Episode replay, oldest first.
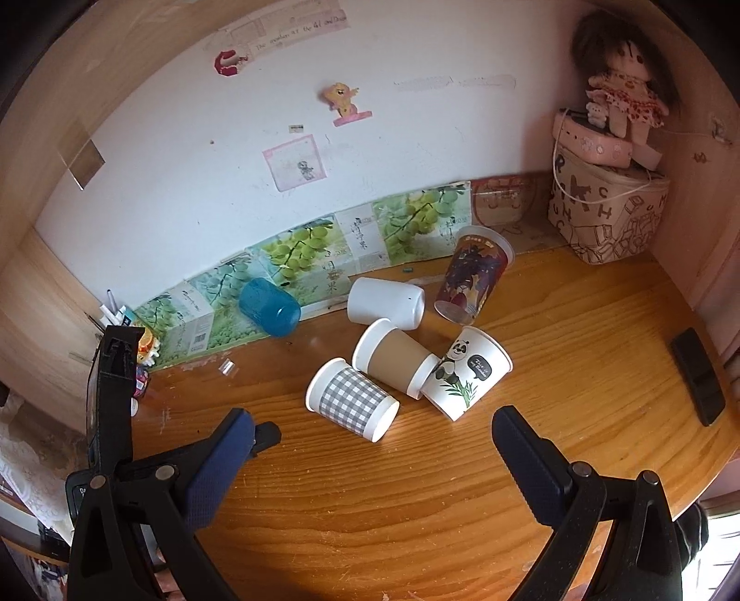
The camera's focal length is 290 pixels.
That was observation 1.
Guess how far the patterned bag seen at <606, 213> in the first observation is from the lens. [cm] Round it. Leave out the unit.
27

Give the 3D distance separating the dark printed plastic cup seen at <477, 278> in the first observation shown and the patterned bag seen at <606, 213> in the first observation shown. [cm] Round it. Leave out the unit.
23

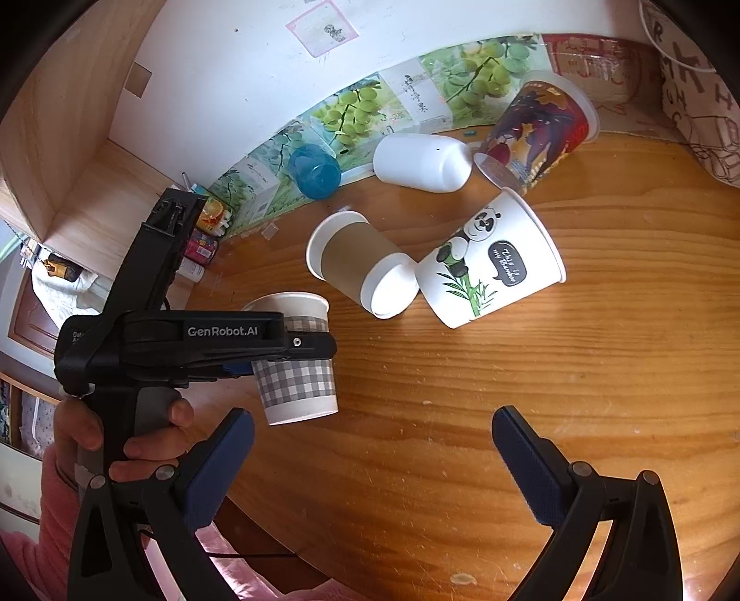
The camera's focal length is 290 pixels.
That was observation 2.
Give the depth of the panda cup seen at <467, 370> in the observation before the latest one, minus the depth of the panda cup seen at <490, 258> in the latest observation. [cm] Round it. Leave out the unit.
11

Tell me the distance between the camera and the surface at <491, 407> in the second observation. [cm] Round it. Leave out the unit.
17

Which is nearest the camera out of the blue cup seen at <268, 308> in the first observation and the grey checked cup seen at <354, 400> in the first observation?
grey checked cup

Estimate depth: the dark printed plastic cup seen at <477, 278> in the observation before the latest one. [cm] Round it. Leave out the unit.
32

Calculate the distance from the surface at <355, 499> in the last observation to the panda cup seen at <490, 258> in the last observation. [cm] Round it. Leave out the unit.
20

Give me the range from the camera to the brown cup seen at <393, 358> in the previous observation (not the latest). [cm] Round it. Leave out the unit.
30

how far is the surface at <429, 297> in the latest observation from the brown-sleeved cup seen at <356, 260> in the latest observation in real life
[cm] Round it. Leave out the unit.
7

